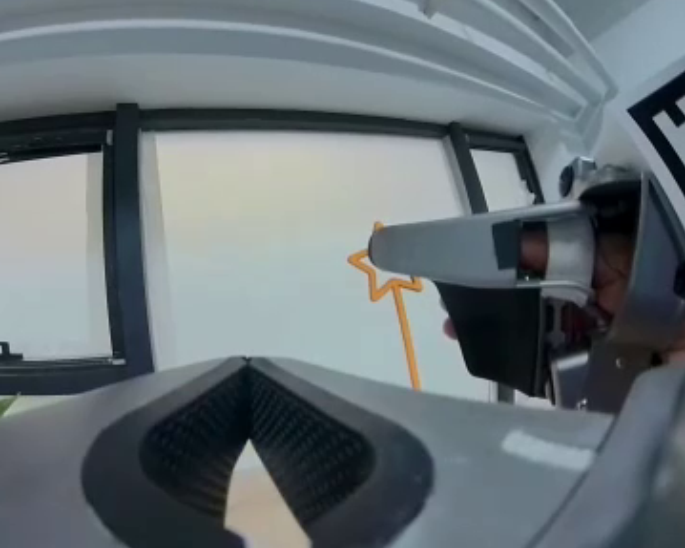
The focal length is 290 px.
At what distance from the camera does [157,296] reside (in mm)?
784

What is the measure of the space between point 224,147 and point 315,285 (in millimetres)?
610

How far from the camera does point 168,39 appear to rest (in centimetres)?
52.0

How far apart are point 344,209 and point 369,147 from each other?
338 mm

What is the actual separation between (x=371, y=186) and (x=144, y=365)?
1.082 metres

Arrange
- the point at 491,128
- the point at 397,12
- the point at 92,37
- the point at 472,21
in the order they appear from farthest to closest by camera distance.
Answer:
1. the point at 491,128
2. the point at 472,21
3. the point at 397,12
4. the point at 92,37

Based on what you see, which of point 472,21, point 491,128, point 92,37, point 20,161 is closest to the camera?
point 92,37

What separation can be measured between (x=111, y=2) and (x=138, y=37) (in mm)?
171

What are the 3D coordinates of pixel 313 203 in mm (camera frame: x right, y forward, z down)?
(-101, 1083, -266)

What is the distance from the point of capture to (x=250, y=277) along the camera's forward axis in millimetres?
945

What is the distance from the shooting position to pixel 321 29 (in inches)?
31.37

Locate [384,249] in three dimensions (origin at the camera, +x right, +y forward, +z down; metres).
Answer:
(0.024, 0.168, -0.014)

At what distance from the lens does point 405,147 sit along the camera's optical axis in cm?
136.7

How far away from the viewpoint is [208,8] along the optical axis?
0.577 metres

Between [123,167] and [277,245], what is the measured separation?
586mm

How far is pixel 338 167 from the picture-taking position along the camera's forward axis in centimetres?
115.5

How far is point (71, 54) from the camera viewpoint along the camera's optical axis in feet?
1.225

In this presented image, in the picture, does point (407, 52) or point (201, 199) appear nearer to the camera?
point (201, 199)

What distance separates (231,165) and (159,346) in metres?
0.676

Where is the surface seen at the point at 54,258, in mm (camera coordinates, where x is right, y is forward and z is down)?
(-842, 583, -3)

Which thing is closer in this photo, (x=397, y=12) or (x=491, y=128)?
(x=397, y=12)

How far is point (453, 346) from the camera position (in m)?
1.406

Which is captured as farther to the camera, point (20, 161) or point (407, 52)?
point (407, 52)
